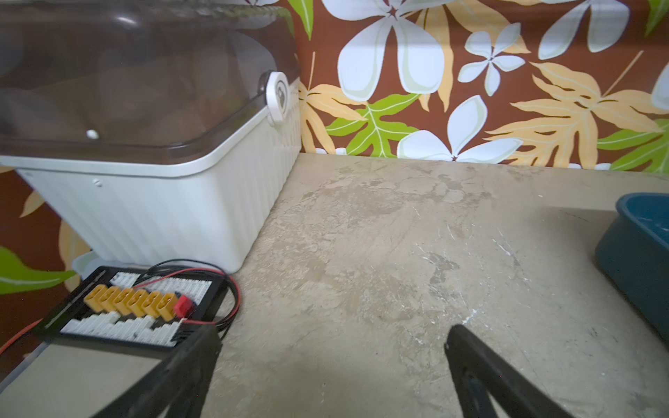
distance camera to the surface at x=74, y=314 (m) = 0.206
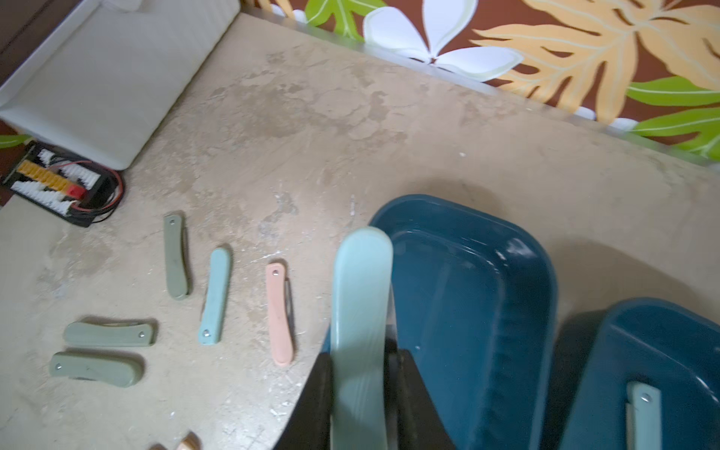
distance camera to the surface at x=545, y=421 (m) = 0.204
